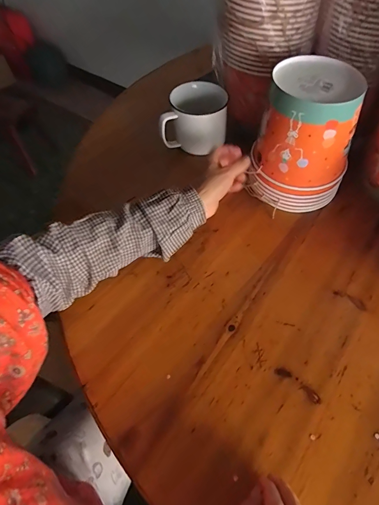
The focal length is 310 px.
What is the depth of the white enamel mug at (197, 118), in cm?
60.2
